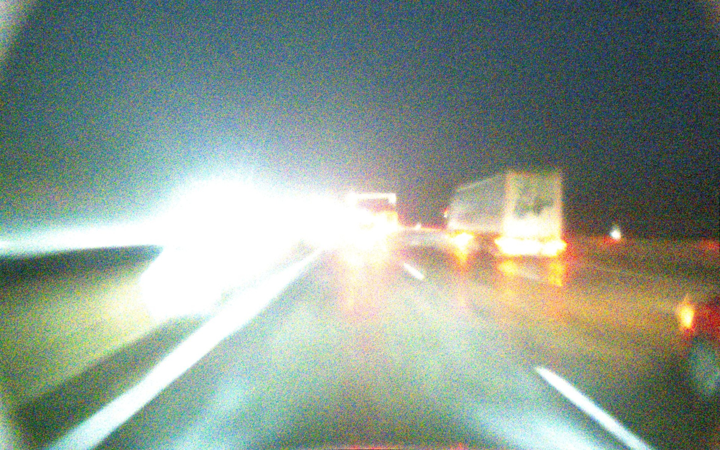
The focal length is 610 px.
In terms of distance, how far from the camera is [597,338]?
844 centimetres

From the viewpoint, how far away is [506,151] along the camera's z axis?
1043 inches

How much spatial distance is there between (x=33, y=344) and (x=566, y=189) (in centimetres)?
2422

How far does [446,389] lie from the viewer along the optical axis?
19.0 feet

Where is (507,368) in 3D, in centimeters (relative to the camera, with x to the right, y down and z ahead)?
(155, 153, 664)

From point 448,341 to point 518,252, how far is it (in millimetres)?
19520

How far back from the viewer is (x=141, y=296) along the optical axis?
844 cm

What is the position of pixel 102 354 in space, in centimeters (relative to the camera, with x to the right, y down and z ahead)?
(-287, 138, 658)

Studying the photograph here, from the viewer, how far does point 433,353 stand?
7.38 metres

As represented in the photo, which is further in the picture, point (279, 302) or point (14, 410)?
point (279, 302)

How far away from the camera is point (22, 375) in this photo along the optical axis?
5.21 meters

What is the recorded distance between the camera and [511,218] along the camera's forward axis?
26.5 metres

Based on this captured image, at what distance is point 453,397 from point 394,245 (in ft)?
83.3

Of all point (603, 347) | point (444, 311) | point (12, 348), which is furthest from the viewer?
point (444, 311)

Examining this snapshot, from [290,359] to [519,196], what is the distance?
69.2 ft

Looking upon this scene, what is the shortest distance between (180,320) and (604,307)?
26.2 feet

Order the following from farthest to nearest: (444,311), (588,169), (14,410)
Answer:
1. (588,169)
2. (444,311)
3. (14,410)

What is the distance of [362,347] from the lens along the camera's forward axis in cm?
747

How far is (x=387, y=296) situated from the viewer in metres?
12.9

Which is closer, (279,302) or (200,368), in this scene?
(200,368)

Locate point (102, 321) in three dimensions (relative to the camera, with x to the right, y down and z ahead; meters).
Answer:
(-3.08, 1.12, 7.07)

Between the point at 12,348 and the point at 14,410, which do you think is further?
the point at 12,348

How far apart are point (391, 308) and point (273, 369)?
15.2ft
